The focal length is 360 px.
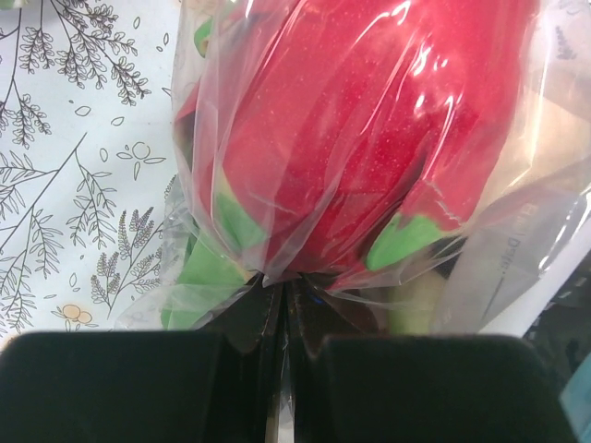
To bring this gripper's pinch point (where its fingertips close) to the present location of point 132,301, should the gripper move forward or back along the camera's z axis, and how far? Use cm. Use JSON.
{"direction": "forward", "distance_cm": 5.5}

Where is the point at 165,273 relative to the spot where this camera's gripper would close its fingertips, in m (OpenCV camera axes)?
(-0.066, 0.009, 0.049)

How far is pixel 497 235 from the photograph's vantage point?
0.131m

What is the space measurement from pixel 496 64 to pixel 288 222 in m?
0.078

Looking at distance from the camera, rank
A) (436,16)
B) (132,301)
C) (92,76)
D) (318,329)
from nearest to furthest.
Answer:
(318,329), (436,16), (92,76), (132,301)

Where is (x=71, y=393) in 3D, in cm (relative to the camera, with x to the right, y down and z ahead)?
(-1.8, 1.4, 3.0)

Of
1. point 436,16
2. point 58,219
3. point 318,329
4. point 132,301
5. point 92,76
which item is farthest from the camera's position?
point 132,301

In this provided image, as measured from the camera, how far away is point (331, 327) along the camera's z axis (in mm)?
81

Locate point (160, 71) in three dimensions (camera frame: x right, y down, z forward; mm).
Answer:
(-56, -67, 156)

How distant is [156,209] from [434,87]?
0.138m

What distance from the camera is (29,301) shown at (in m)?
0.201

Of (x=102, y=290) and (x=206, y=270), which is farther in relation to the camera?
(x=102, y=290)

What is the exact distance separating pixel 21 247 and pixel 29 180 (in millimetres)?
39

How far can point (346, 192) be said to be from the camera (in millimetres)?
114

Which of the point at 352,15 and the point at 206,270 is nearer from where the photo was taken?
the point at 352,15

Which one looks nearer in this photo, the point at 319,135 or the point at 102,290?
the point at 319,135

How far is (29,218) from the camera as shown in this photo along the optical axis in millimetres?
180

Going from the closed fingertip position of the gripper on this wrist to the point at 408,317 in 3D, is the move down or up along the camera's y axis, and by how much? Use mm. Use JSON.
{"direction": "down", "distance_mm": 21}

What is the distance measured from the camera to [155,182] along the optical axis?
17.7 centimetres

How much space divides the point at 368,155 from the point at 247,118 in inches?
1.61

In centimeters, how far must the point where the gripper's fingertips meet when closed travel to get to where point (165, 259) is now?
7.9

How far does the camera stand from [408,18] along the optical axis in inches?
4.14

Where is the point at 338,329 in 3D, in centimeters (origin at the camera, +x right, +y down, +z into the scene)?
(1.1, 2.3, 8.0)

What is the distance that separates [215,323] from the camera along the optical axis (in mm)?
83

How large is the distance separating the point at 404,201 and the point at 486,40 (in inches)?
2.06

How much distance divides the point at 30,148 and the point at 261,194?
4.91 inches

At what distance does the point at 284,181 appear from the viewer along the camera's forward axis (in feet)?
0.373
